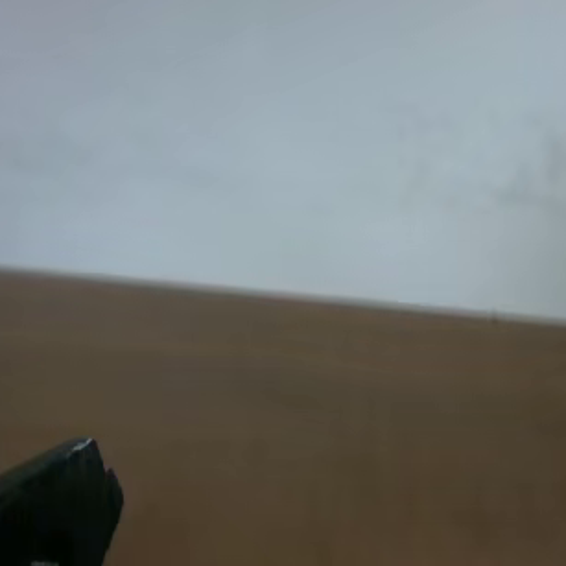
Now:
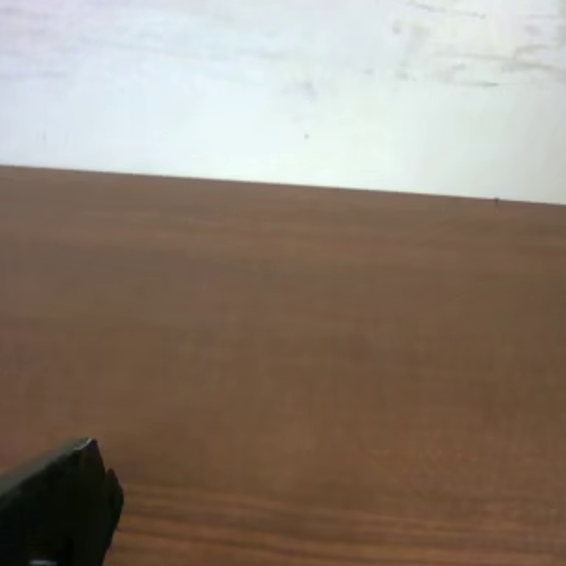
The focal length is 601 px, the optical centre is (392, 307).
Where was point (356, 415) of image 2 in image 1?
[354, 536]
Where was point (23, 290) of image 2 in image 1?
[38, 395]
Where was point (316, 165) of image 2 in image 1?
[322, 276]
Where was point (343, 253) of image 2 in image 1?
[346, 365]
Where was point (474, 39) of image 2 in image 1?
[473, 171]
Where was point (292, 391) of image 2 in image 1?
[293, 509]
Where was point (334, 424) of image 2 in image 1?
[333, 545]
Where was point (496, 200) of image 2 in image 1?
[492, 314]
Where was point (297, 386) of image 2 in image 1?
[298, 503]
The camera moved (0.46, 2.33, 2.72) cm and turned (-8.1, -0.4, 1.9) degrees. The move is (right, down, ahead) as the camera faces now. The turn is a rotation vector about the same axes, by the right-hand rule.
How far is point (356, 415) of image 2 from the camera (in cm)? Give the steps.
Same point in image 1: (354, 536)
Lens distortion: small
Corrected for the turn = (354, 536) rotated by (8.1, 0.4, -1.9) degrees = (366, 444)
Shift in y = 444 - 415 = 29 px
Pixels from centre = 444 - 307 = 137 px
Depth = (focal length * move down - pixels from centre * move ahead) / shift = (601 * 2.33 - 137 * 2.72) / 29 = (1400.33 - 372.64) / 29 = 1027.69 / 29 = 35.4 cm
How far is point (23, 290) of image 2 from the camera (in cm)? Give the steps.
Same point in image 1: (38, 395)
Lens distortion: small
Corrected for the turn = (38, 395) rotated by (8.1, 0.4, -1.9) degrees = (49, 321)
Shift in y = 321 - 290 = 31 px
Pixels from centre = 321 - 307 = 14 px
Depth = (focal length * move down - pixels from centre * move ahead) / shift = (601 * 2.33 - 14 * 2.72) / 31 = (1400.33 - 38.08) / 31 = 1362.25 / 31 = 43.9 cm
